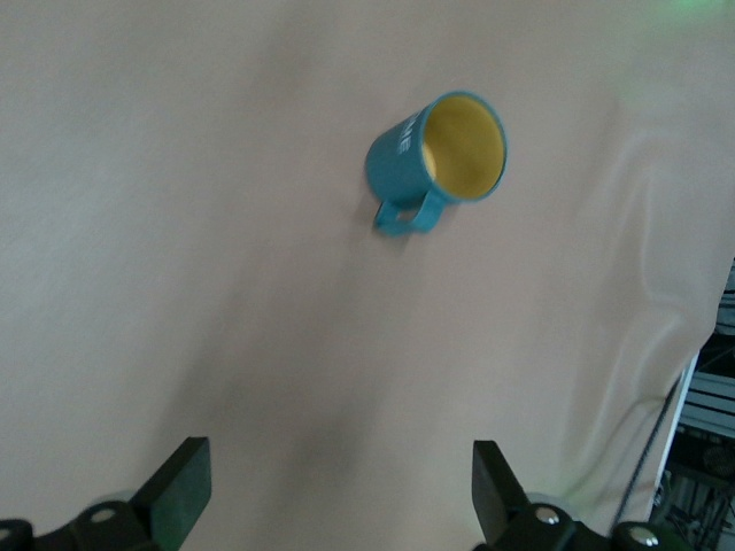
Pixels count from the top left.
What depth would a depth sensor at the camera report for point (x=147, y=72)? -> 31.0 cm or so.
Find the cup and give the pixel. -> (x=438, y=160)
